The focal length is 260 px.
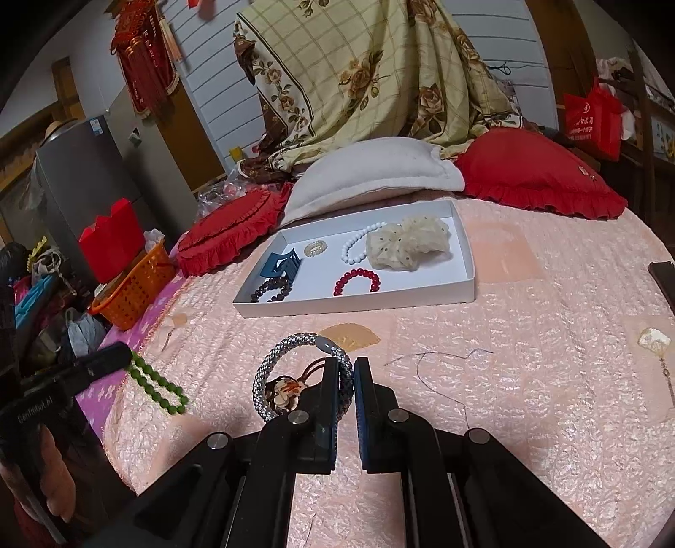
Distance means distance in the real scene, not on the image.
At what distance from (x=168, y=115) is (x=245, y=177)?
84.2 cm

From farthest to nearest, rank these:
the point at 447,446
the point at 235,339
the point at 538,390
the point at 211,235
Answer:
the point at 211,235
the point at 235,339
the point at 538,390
the point at 447,446

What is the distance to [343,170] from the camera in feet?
1.651

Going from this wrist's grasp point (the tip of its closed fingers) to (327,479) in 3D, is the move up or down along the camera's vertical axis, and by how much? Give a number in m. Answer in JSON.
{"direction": "down", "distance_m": 0.117}

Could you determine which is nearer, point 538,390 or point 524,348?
point 538,390

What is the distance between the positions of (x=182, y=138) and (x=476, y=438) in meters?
1.763

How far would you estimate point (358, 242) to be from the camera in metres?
0.436

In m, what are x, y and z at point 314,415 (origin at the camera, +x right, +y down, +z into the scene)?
(-0.008, 0.040, 0.083)

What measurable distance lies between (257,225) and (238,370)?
345mm

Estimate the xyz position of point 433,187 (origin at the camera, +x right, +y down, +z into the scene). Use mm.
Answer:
(175, -209, 430)

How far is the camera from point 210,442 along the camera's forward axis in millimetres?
64

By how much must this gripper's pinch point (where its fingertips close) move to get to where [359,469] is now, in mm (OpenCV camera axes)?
(15, 106, 55)

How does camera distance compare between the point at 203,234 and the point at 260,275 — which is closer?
the point at 260,275

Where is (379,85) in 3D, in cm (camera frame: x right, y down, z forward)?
(14.4, -77.8, 70.2)

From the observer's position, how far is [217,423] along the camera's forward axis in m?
0.260

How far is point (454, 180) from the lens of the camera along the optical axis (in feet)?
1.364

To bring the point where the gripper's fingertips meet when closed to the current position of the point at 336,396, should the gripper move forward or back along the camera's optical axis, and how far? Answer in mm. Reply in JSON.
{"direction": "back", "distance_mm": 35}

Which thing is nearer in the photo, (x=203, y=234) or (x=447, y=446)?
(x=447, y=446)

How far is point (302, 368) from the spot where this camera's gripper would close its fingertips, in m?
0.168

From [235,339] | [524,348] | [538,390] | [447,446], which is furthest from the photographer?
[235,339]

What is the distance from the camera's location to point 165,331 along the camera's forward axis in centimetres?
46.4

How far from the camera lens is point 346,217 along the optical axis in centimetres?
46.3

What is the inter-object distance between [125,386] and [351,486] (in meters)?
0.485

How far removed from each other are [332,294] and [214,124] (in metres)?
1.386

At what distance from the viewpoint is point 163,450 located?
0.244 m

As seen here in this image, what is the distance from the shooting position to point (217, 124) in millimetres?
1077

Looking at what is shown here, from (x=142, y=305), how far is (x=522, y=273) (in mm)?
864
